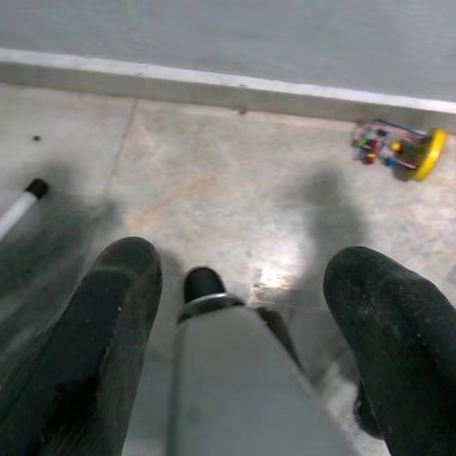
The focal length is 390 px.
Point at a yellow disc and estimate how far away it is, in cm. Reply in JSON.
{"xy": [434, 146], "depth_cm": 59.9}
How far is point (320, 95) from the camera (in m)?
0.599
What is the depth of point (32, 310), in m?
0.643
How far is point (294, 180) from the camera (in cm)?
67.4
